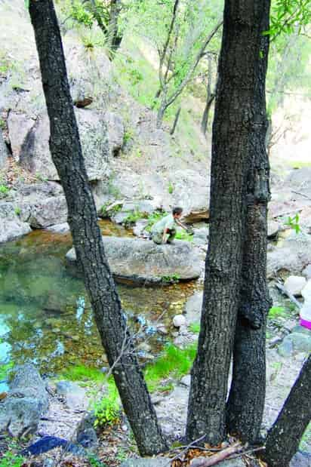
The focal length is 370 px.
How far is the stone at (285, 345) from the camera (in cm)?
522.7
